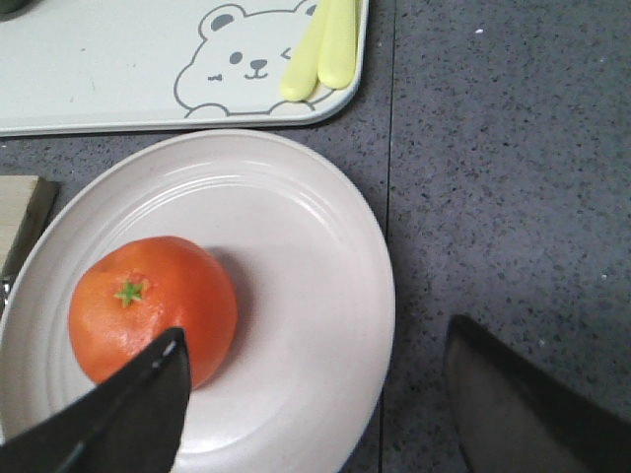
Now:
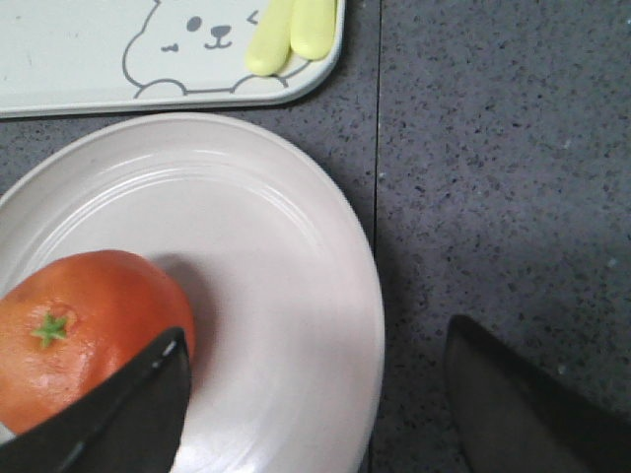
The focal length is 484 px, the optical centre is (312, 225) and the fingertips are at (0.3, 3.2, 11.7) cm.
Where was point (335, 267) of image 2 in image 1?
[354, 258]
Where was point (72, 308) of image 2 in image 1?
[146, 277]
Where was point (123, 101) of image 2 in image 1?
[175, 120]
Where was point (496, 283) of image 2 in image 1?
[488, 273]
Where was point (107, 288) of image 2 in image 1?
[174, 263]
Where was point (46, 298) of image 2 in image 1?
[125, 268]
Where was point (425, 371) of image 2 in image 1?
[428, 345]
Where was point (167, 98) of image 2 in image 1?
[212, 118]
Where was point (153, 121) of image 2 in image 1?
[202, 136]
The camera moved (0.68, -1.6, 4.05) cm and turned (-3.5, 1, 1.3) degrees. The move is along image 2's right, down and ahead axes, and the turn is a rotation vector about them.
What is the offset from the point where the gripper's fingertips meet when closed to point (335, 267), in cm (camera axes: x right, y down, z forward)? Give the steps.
Match in image 1: (354, 258)
Lens distortion: small
With the camera's turn undone = (354, 258) rotated by (3.5, -1, -1.3) degrees = (346, 227)
Parallax in y = 227 - 267 = -40 px
Pixels from centre = 227 - 225 = 2 px
Depth = (focal length * move down - pixels from centre * move ahead) / parallax = (484 * (-1.6) - 2 * 4.05) / (-40) = (-774.4 - 8.1) / (-40) = -782.5 / (-40) = 19.6 cm
Right of the camera = (x - centre x) * depth / focal length = (335 - 312) * 19.6 / 484 = 0.9 cm
Down from the camera = (y - centre y) * depth / focal length = (267 - 225) * 19.6 / 484 = 1.7 cm
Offset = (right, down, depth) - fingertips = (0.9, 1.7, 19.6) - (0.3, 3.2, 11.7) = (0.6, -1.5, 7.9) cm
Between the fingers? no
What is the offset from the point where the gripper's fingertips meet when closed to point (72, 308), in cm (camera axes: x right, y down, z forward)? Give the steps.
Match in image 1: (146, 277)
Lens distortion: small
With the camera's turn undone = (146, 277) rotated by (3.5, -1, -1.3) degrees = (138, 251)
Parallax in x = 138 - 72 = 66 px
Pixels from centre = 138 - 312 = -174 px
Depth = (focal length * move right - pixels from centre * move ahead) / parallax = (484 * 0.68 - (-174) * 4.05) / 66 = (329.12 - (-704.7)) / 66 = 1033.82 / 66 = 15.7 cm
Right of the camera = (x - centre x) * depth / focal length = (72 - 312) * 15.7 / 484 = -7.8 cm
Down from the camera = (y - centre y) * depth / focal length = (308 - 225) * 15.7 / 484 = 2.7 cm
Offset = (right, down, depth) - fingertips = (-7.8, 2.7, 15.7) - (0.3, 3.2, 11.7) = (-8.1, -0.5, 4.0) cm
Between the fingers? no
